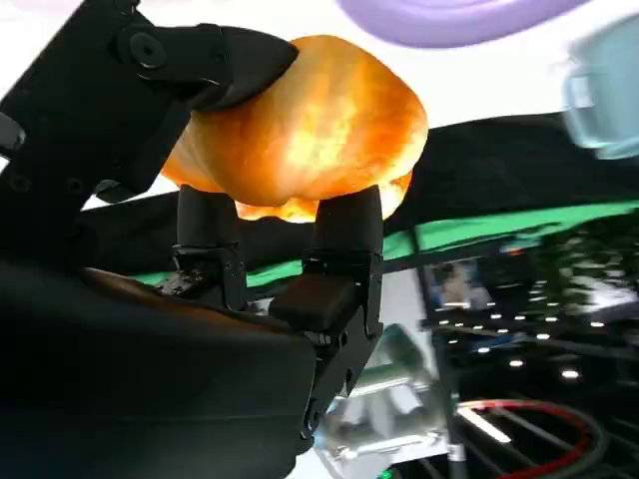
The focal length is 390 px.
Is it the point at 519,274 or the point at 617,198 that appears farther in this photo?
the point at 519,274

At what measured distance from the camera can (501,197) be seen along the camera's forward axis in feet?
2.58

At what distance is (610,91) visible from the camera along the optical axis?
309 millimetres

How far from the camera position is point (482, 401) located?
4.02 meters

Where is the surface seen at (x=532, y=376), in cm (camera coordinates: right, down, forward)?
(208.1, 130.9, 379.5)

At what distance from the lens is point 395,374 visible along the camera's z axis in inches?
51.39

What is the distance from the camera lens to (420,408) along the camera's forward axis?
142.1 cm

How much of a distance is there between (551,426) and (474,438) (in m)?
0.70

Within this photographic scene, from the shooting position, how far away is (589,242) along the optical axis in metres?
3.36

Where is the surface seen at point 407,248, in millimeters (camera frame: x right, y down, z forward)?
(180, 12, 800)

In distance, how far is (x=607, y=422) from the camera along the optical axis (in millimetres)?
3333

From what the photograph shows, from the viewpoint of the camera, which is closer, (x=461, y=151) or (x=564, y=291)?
(x=461, y=151)

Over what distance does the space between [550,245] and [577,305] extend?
558 millimetres

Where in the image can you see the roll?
(305, 135)

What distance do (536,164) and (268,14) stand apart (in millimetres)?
754

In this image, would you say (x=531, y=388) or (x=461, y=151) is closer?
(x=461, y=151)

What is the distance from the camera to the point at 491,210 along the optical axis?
2.561 feet

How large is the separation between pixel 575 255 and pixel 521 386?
1.41m
